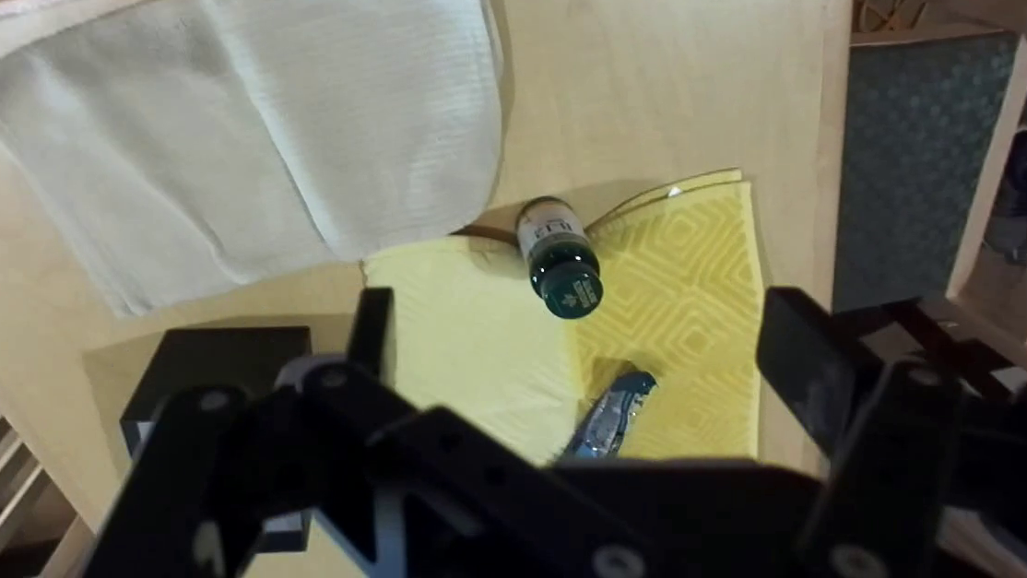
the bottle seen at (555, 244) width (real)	1.8in.
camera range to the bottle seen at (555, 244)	18.6in.
